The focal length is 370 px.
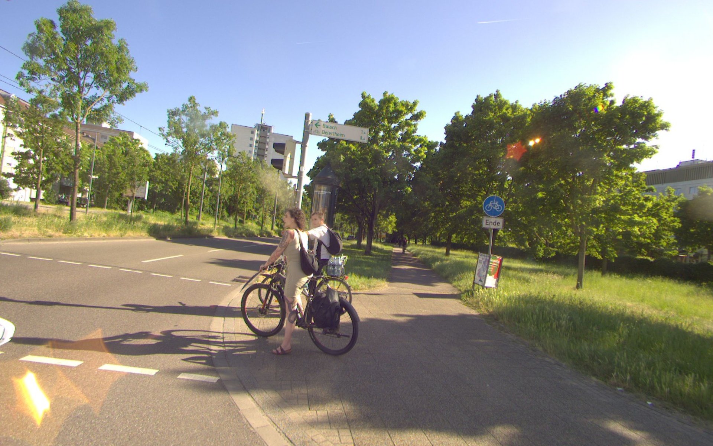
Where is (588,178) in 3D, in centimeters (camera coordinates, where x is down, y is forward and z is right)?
(-224, 1555, 979)

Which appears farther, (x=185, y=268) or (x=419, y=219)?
(x=419, y=219)

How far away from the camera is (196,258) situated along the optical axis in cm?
1340

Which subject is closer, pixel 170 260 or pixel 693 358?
pixel 693 358

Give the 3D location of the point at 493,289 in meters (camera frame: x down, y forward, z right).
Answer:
(1.64, 11.07, 4.10)

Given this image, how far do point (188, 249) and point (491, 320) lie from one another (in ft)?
45.1

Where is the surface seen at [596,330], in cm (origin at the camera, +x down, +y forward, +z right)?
(172, 670, 436)

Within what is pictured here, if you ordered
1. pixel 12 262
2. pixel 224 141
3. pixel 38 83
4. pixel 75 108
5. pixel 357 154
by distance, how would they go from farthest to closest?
1. pixel 224 141
2. pixel 357 154
3. pixel 75 108
4. pixel 38 83
5. pixel 12 262

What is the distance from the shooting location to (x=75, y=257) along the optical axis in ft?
32.0

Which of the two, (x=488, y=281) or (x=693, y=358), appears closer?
(x=693, y=358)

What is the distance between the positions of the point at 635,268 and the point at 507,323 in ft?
124

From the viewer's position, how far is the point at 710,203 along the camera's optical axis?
33.1 meters

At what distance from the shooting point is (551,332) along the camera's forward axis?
6690 millimetres

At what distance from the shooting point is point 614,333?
659 centimetres

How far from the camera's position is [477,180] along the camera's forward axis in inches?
1002

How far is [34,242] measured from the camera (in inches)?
433

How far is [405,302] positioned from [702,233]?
37944mm

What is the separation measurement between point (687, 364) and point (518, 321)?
2.61 m

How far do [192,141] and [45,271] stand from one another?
17074mm

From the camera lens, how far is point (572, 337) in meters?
6.61

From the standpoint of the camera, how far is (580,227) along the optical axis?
18.5 metres

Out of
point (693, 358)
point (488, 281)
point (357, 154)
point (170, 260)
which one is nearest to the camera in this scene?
point (693, 358)

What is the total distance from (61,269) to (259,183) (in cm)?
2841
